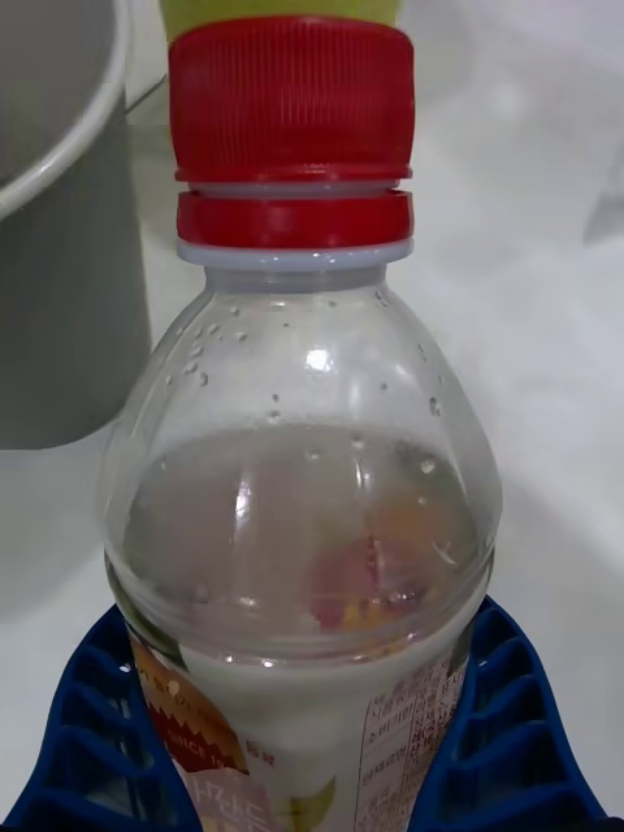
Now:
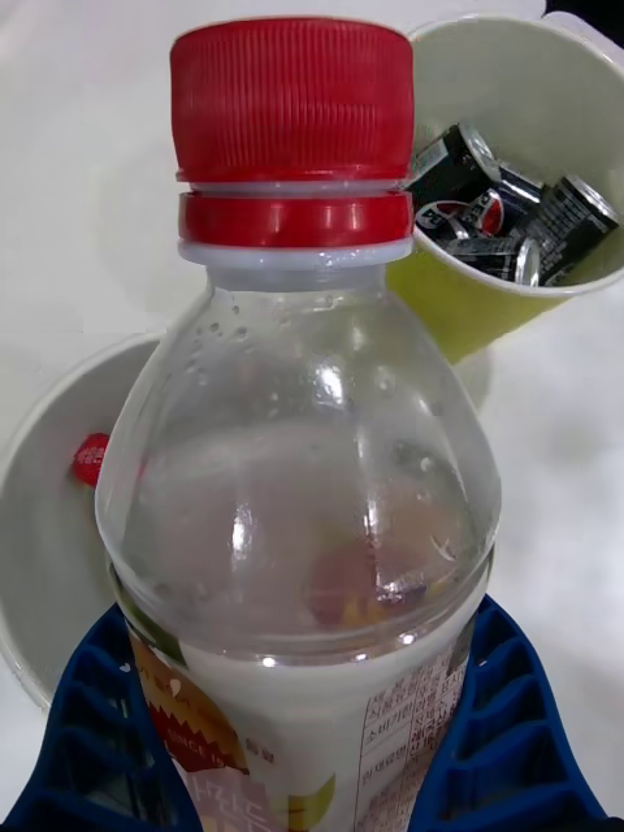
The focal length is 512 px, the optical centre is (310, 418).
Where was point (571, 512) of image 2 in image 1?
[487, 326]
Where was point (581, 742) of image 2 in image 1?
[518, 583]
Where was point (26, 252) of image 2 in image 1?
out of view
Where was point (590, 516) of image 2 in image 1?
[511, 330]
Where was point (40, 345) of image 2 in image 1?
out of view
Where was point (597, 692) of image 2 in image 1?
[534, 523]
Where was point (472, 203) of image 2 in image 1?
out of view
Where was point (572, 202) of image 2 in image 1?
out of view
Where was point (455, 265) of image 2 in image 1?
out of view
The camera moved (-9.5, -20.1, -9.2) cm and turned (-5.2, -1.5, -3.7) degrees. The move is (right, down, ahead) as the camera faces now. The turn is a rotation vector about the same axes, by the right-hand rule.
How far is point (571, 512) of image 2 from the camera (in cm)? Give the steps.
Match in image 1: (487, 326)
Lens distortion: small
Corrected for the turn = (487, 326) rotated by (5.2, 1.5, 3.7) degrees = (513, 289)
Shift in y = 289 - 512 = -223 px
Pixels from centre = 289 - 418 = -129 px
Depth = (focal length * move down - pixels from centre * move ahead) / shift = (512 * (-20.1) - (-129) * (-9.2)) / (-223) = (-10291.2 - 1186.8) / (-223) = -11478 / (-223) = 51.5 cm
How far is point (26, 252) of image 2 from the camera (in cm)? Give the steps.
Match in image 1: out of view, so can't triangulate
Estimated depth: about 48.8 cm
